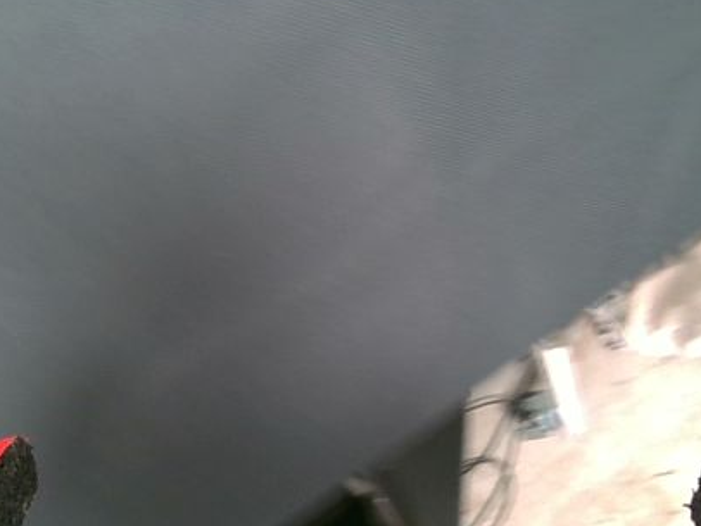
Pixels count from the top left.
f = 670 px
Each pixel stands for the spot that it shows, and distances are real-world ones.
Measure the spot at <603, 109> to the spot at <427, 285>, straight line. Tell me briefly.
Just about 8.8 centimetres.
Measure the spot at <618, 397> to the spot at <475, 188>, straight line. Tell me briefly.
Just about 138.8 centimetres.
Measure the spot at <133, 212> to the spot at <123, 444>, straight line. Tell me briefly.
Just about 6.4 centimetres.
